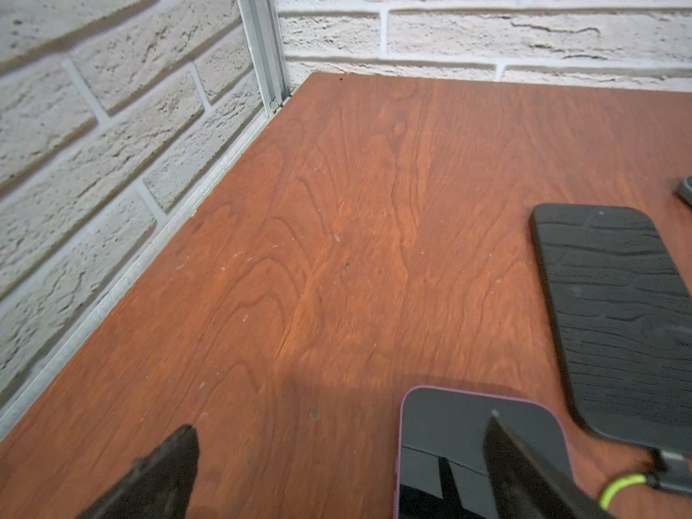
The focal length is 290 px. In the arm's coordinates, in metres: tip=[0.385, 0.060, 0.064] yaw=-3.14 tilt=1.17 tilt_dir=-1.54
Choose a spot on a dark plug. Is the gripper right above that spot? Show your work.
Dark plug: at (676, 476)
Spot straight below the gripper: (353, 461)
Error right in the image ~ 0.132 m
Error up in the image ~ -0.008 m
Image right, in the arm's axes = (cos(yaw), sin(yaw)) = (cos(-3.14), sin(-3.14)) = (-1.000, -0.002)
Image up, in the arm's axes = (-sin(yaw), cos(yaw)) = (0.002, -1.000)
Move = error right * image right + error up * image up = 0.132 * (-1.000, -0.002) + (-0.008) * (0.002, -1.000) = (-0.132, 0.008) m
New position = tip + move = (0.385, 0.060) + (-0.132, 0.008) = (0.253, 0.068) m
Length of the move = sqrt((-0.132)**2 + 0.008**2) = 0.132 m
Lined up (within 0.02 m)? 0.132 >= 0.02, so no
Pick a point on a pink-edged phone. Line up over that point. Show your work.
Pink-edged phone: at (441, 431)
Spot straight below the gripper: (353, 461)
Error right in the image ~ 0.042 m
Error up in the image ~ 0.010 m
Image right, in the arm's axes = (cos(yaw), sin(yaw)) = (cos(-3.14), sin(-3.14)) = (-1.000, -0.002)
Image up, in the arm's axes = (-sin(yaw), cos(yaw)) = (0.002, -1.000)
Move = error right * image right + error up * image up = 0.042 * (-1.000, -0.002) + 0.010 * (0.002, -1.000) = (-0.042, -0.010) m
New position = tip + move = (0.385, 0.060) + (-0.042, -0.010) = (0.343, 0.050) m
Length of the move = sqrt((-0.042)**2 + (-0.010)**2) = 0.043 m
Lined up before moving (within 0.02 m)? 0.043 >= 0.02, so no
